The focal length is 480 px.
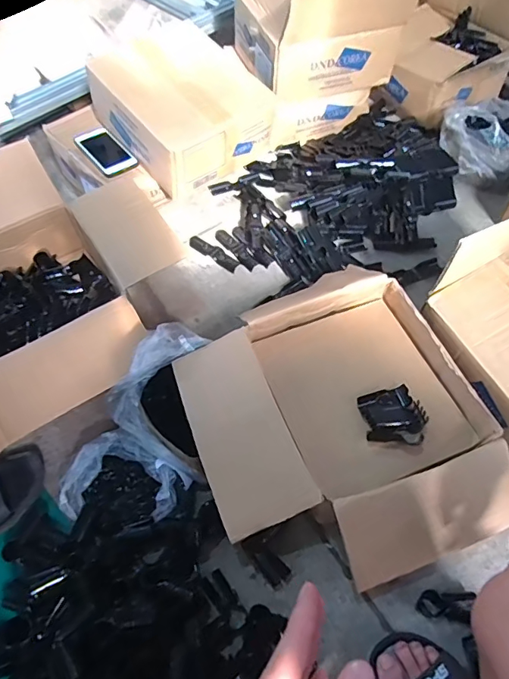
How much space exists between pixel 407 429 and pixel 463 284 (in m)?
0.256

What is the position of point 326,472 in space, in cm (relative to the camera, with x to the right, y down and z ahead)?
(10.8, 19.8, 70.7)

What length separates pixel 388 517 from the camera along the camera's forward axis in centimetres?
64.3

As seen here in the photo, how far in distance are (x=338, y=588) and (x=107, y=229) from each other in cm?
71.7

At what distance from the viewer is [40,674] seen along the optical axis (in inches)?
23.03

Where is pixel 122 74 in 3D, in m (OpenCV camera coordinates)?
(-0.274, -0.549, 0.985)

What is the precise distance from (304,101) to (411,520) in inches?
36.59

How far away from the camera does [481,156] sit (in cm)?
105.7

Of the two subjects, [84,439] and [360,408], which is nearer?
[360,408]

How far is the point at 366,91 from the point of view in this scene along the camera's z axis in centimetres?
115.7

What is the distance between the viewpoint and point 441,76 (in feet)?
3.685

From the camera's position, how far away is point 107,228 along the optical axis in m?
0.878

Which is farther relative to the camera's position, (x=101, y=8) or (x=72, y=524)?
(x=101, y=8)

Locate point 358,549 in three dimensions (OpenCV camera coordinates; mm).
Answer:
(139, 279, 634)

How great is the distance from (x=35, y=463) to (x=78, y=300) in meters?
0.328

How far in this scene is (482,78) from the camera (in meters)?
1.201

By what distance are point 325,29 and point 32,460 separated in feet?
3.303

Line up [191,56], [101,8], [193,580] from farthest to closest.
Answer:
[101,8] > [191,56] > [193,580]

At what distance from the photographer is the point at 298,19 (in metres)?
0.927

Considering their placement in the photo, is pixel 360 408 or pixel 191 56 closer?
pixel 360 408

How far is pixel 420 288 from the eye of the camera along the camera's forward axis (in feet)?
3.243

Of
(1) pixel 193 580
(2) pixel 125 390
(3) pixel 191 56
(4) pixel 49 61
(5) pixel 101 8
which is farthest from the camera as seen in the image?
(5) pixel 101 8

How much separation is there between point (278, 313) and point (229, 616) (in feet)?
1.537
